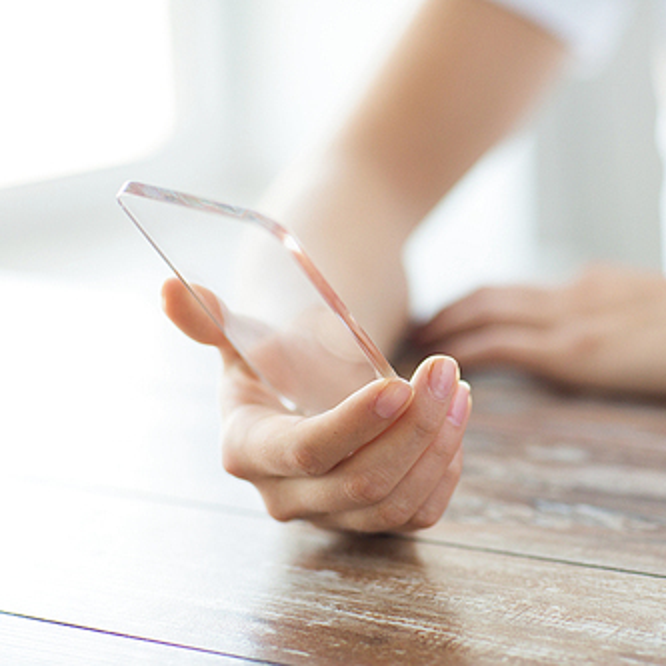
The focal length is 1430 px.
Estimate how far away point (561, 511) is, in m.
0.566
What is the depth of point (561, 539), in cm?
53.9
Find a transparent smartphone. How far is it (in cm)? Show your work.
Pixel: (257, 293)
Opposite edges: (127, 183), (393, 377)
Span in the image = √((393 − 127)² + (377 − 183)²) = 329 px
Actual span ≈ 11.5 cm
Depth = focal length × actual span / span in the image = 1430 × 11.5 / 329 = 50.0 cm
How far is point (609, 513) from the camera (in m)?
0.564
